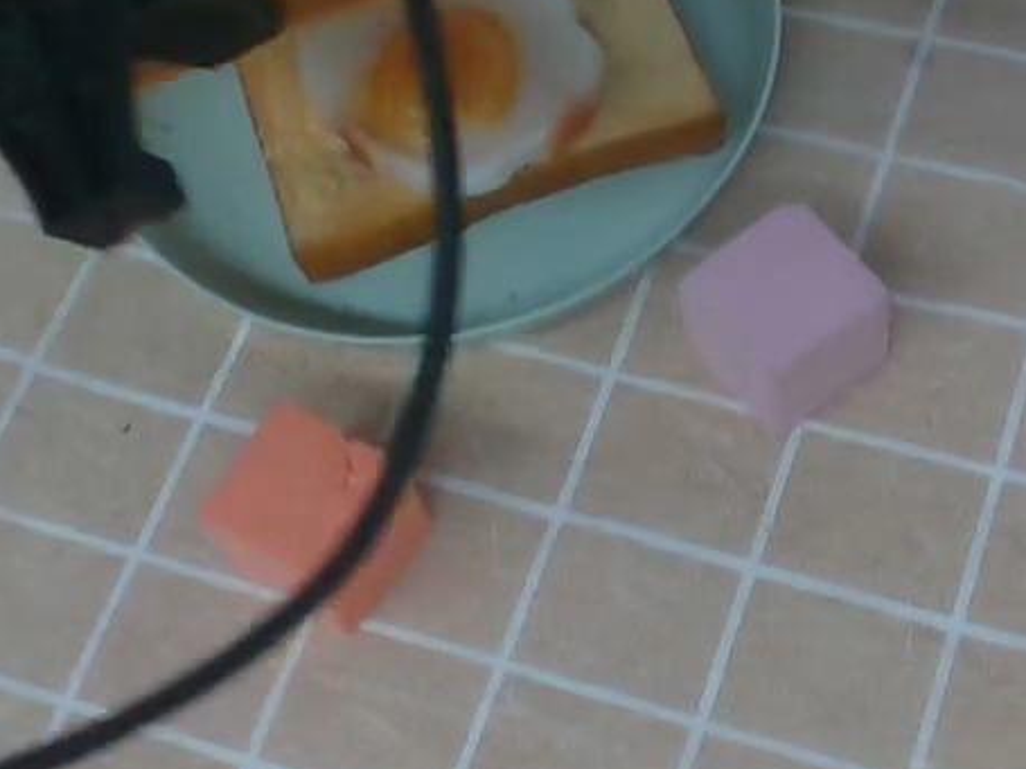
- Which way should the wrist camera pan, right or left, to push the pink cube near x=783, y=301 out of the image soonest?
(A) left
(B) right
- A
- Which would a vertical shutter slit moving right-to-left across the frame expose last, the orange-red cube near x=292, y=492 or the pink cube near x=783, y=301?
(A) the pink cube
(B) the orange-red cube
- B
